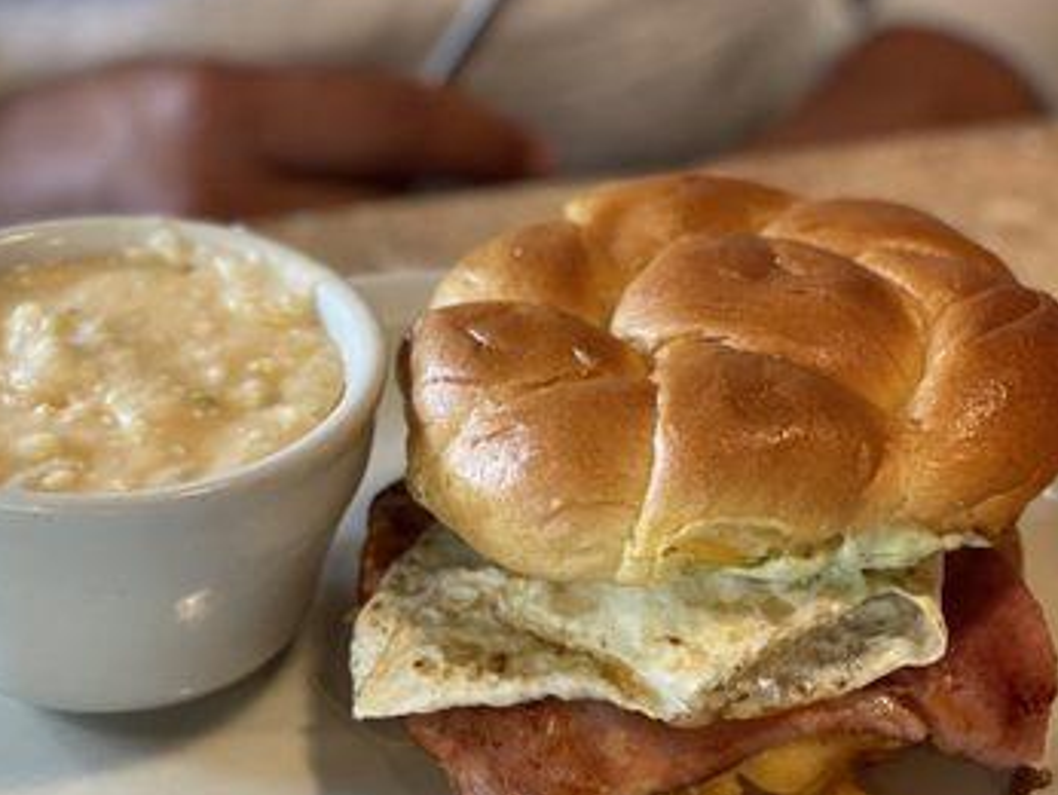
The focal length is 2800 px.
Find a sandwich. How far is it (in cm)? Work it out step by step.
Position in the image: (713, 524)
Endpoints: (420, 744), (1038, 292)
Size in the image = sqrt((1038 - 420)**2 + (744 - 292)**2) = 766 px
Actual size ~ 12.6 cm
Distance = focal length * actual size / size in the image = 2800 * 12.6 / 766 = 46.1 cm
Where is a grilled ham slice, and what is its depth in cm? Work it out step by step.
Position in the image: (662, 756)
Endpoints: (417, 738), (1053, 677)
Size in the image = sqrt((1053 - 417)**2 + (738 - 677)**2) = 639 px
Actual size ~ 10.6 cm
Distance = focal length * actual size / size in the image = 2800 * 10.6 / 639 = 46.4 cm
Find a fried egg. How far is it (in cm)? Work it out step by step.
Position in the image: (634, 637)
Endpoints: (353, 643), (940, 631)
Size in the image = sqrt((940 - 353)**2 + (643 - 631)**2) = 587 px
Actual size ~ 9.6 cm
Distance = focal length * actual size / size in the image = 2800 * 9.6 / 587 = 45.8 cm
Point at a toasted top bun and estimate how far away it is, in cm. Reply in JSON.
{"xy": [732, 383], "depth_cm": 45.2}
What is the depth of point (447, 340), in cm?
47.3
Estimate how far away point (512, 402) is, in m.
0.459
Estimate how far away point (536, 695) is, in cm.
45.9
